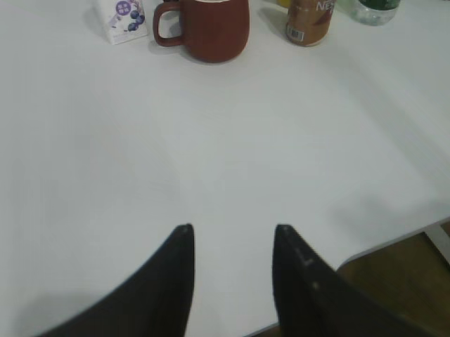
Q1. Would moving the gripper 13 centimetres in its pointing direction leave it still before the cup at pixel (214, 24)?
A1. Yep.

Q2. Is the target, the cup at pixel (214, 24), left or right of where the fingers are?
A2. Left!

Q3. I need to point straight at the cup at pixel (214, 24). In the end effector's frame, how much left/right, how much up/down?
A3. Left by 1.6 centimetres, up by 7.4 centimetres.

